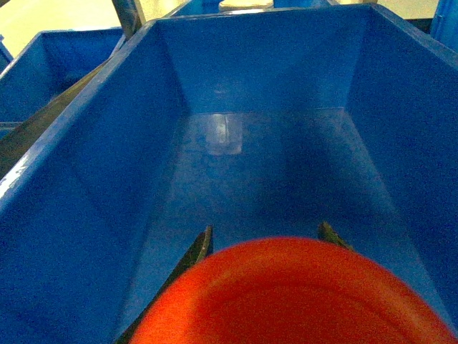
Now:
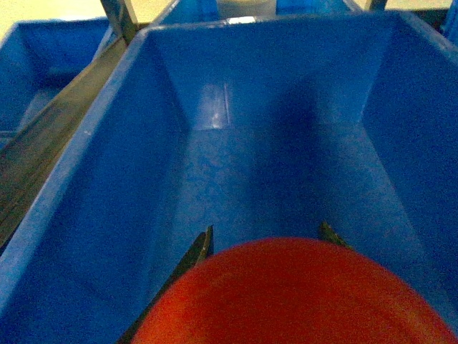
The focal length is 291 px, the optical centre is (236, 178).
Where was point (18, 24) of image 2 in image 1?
[41, 33]
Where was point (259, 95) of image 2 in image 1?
[252, 81]
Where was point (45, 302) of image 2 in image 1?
[59, 192]
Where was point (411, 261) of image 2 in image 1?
[385, 215]
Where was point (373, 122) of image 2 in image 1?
[355, 105]
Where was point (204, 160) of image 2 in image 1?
[201, 138]
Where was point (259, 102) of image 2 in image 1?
[253, 88]
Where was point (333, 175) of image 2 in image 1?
[318, 149]
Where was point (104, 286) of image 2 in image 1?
[106, 210]
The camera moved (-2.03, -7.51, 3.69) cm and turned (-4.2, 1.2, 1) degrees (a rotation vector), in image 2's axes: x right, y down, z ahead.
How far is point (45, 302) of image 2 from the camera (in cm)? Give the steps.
In image 1: (59, 192)
Lens distortion: small
Corrected for the turn = (59, 192) rotated by (4.2, -1.2, -1) degrees = (51, 174)
Shift in y = 174 - 302 = -128 px
Pixels from centre = 174 - 178 = -4 px
Depth = (focal length * move down - pixels from centre * move ahead) / shift = (291 * (-7.51) - (-4) * 3.69) / (-128) = (-2185.41 - (-14.76)) / (-128) = -2170.65 / (-128) = 17.0 cm
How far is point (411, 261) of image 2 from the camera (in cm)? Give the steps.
In image 1: (385, 215)
Lens distortion: small
Corrected for the turn = (385, 215) rotated by (4.2, -1.2, -1) degrees = (377, 191)
Shift in y = 191 - 261 = -70 px
Pixels from centre = 191 - 178 = 13 px
Depth = (focal length * move down - pixels from centre * move ahead) / shift = (291 * (-7.51) - 13 * 3.69) / (-70) = (-2185.41 - 47.97) / (-70) = -2233.38 / (-70) = 31.9 cm
